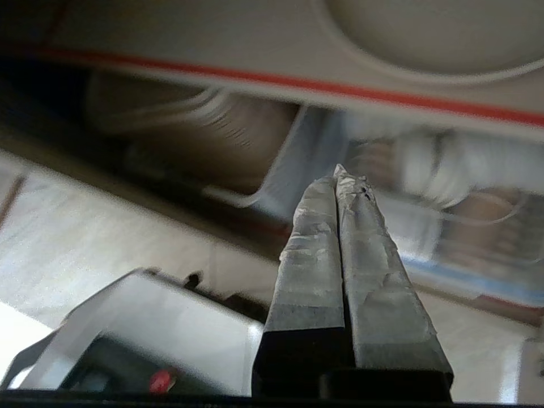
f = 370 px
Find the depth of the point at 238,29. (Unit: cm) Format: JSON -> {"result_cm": 31.3}
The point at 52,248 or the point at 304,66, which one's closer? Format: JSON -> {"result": "point at 304,66"}
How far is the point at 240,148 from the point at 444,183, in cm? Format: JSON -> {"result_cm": 26.9}
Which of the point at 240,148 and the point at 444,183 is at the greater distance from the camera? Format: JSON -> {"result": "point at 240,148"}
